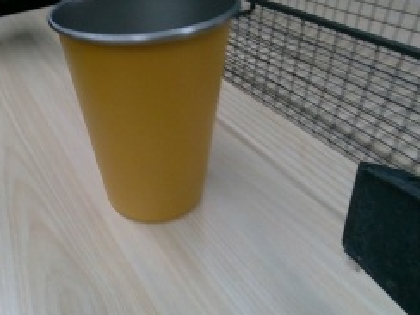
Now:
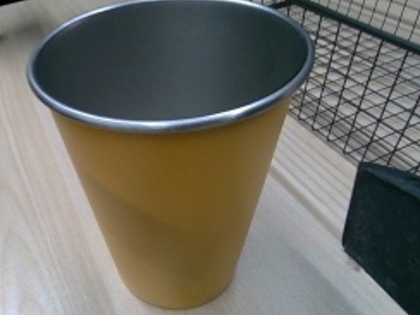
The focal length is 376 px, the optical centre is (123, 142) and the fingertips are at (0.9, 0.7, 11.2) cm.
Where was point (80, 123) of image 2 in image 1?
[85, 42]
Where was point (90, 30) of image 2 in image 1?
[88, 4]
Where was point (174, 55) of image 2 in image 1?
[150, 27]
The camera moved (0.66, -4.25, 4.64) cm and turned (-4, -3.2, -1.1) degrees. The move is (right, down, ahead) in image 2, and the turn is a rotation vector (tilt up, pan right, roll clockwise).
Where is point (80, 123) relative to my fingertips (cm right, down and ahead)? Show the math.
Match in image 1: (85, 42)
Lens distortion: small
With the camera's turn undone = (85, 42) rotated by (4, 3.2, 1.1) degrees = (108, 13)
Parallax in y = 13 − 123 = -110 px
Pixels from centre = 13 − 142 = -129 px
Depth = (focal length × move down − pixels from centre × move ahead) / parallax = (376 × (-4.25) − (-129) × 4.64) / (-110) = (-1598 − (-598.56)) / (-110) = -999.44 / (-110) = 9.1 cm
Right of the camera = (x − centre x) × depth / focal length = (80 − 123) × 9.1 / 376 = -1.0 cm
Down from the camera = (y − centre y) × depth / focal length = (123 − 142) × 9.1 / 376 = -0.5 cm
Offset = (right, down, depth) − fingertips = (-1.0, -0.5, 9.1) − (0.9, 0.7, 11.2) = (-1.9, -1.2, -2.1) cm
Between the fingers? maybe
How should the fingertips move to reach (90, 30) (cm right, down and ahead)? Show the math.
Match in image 1: (88, 4)
Lens distortion: small
With the camera's turn undone = (88, 4) rotated by (4, 3.2, 1.1) degrees = (111, -27)
Parallax in y = -27 − 30 = -57 px
Pixels from centre = -27 − 142 = -169 px
Depth = (focal length × move down − pixels from centre × move ahead) / parallax = (376 × (-4.25) − (-169) × 4.64) / (-57) = (-1598 − (-784.16)) / (-57) = -813.84 / (-57) = 14.3 cm
Right of the camera = (x − centre x) × depth / focal length = (90 − 123) × 14.3 / 376 = -1.3 cm
Down from the camera = (y − centre y) × depth / focal length = (30 − 142) × 14.3 / 376 = -4.3 cm
Offset = (right, down, depth) − fingertips = (-1.3, -4.3, 14.3) − (0.9, 0.7, 11.2) = (-2.2, -5.0, 3.1) cm
Between the fingers? no
